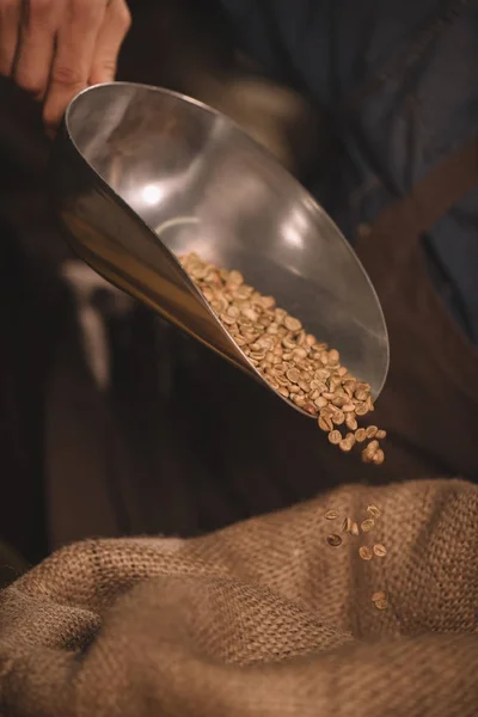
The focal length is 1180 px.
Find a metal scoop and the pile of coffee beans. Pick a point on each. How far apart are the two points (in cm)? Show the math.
Metal scoop: pixel (208, 212), depth ≈ 67.8 cm
Pile of coffee beans: pixel (290, 359), depth ≈ 62.2 cm
Difference across the image ≈ 9.5 cm
Depth difference = 67.8 − 62.2 = 5.6 cm
Distance = √(difference across the image² + depth difference²) = √(9.5² + 5.6²) = 11.0 cm
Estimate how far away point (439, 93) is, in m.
0.765
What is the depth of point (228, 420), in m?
0.861
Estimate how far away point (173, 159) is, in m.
0.666
